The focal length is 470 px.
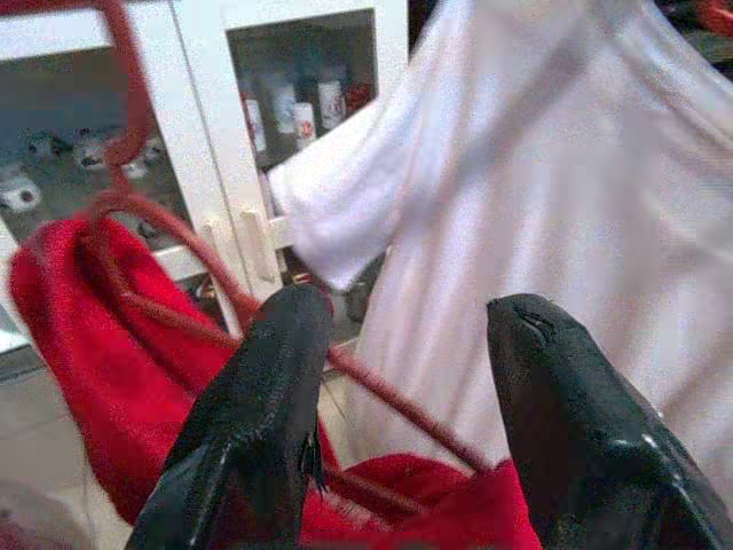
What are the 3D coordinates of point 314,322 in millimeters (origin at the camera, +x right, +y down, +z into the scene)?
(-11, 9, 88)

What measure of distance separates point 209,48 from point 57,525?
90.2cm

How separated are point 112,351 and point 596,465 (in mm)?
177

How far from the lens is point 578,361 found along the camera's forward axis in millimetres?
70

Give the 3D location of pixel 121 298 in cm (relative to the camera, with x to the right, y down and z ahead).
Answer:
(-10.2, 0.9, 19.0)

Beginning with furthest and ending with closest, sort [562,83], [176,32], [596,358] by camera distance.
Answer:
[176,32]
[562,83]
[596,358]

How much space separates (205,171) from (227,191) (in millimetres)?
48

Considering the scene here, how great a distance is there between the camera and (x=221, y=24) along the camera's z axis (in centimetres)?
63.4

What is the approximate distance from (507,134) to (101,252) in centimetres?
30.2

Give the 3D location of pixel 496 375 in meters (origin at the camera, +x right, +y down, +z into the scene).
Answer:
(0.026, 0.021, 0.099)

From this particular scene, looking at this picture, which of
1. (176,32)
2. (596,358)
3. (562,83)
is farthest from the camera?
(176,32)

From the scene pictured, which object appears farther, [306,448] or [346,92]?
[346,92]

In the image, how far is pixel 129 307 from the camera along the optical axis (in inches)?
7.53

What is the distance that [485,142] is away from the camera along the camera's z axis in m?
0.38

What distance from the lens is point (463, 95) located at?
367mm

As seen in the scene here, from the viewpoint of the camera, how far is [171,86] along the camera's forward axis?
2.114ft

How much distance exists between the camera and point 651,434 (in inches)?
2.37

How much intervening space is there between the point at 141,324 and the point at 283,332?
142 millimetres

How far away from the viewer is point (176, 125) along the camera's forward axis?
0.68 metres

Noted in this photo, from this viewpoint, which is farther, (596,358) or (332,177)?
(332,177)

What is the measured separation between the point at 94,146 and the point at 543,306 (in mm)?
805

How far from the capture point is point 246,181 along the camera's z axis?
0.77 m

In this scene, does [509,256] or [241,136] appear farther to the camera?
[241,136]
